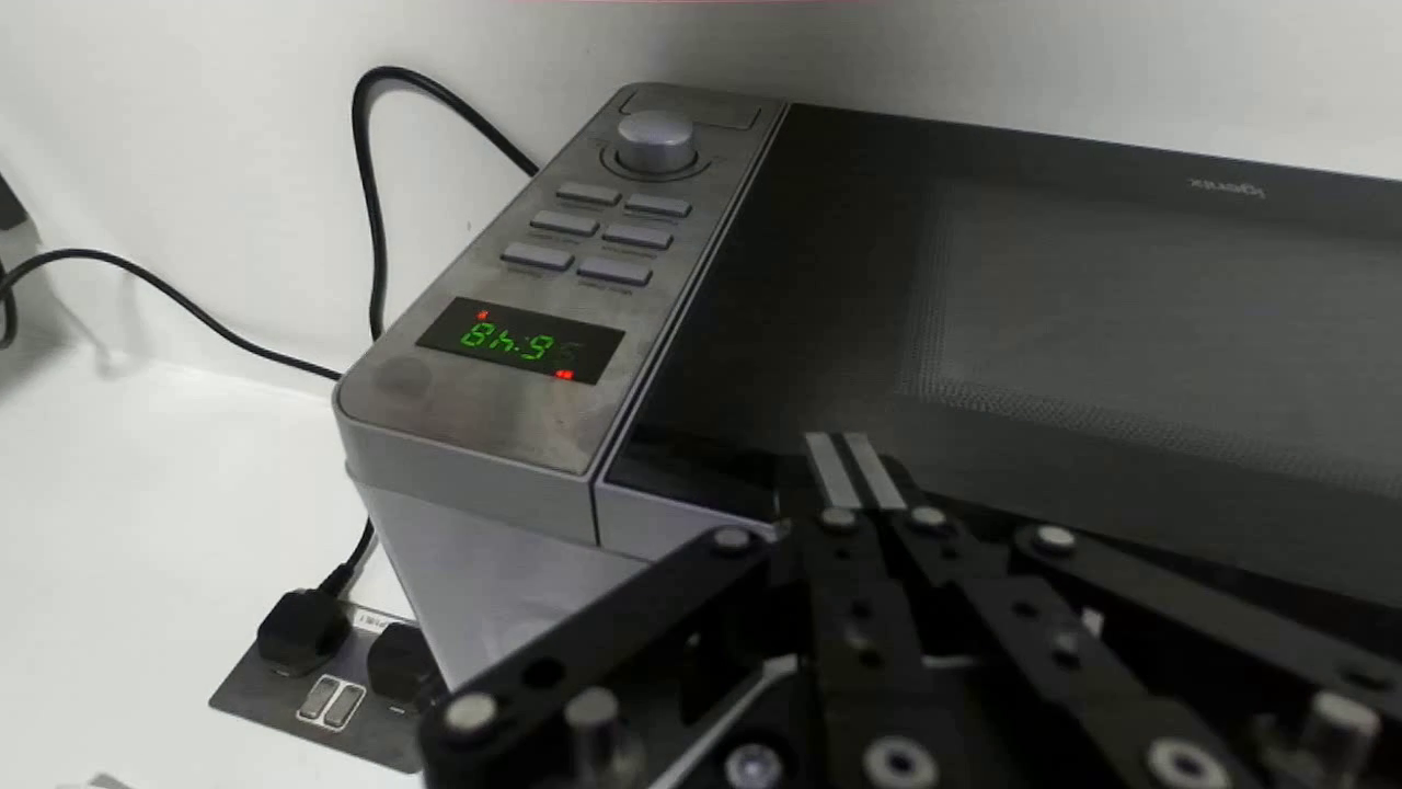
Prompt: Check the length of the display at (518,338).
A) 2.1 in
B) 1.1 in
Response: A) 2.1 in

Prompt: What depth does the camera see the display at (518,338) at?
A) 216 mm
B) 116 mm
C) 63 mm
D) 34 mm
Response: A) 216 mm

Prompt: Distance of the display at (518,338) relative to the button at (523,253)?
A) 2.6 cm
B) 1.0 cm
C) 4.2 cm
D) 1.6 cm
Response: C) 4.2 cm

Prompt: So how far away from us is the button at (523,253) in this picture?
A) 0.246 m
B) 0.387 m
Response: A) 0.246 m

